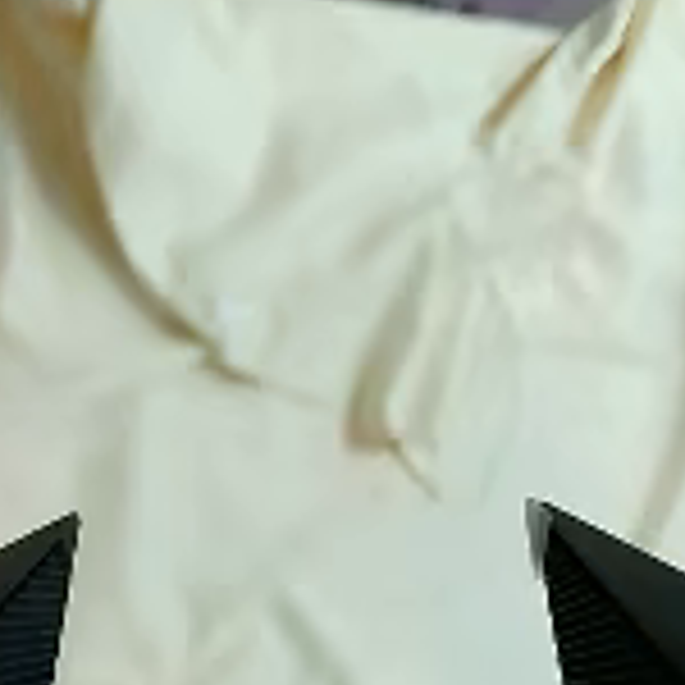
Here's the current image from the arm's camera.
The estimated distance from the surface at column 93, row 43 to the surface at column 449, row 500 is 27 cm.
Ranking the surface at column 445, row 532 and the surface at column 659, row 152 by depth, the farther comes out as the surface at column 659, row 152.
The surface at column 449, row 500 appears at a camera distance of 51 cm.
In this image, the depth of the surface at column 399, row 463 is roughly 49 cm.
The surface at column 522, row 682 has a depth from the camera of 57 cm.
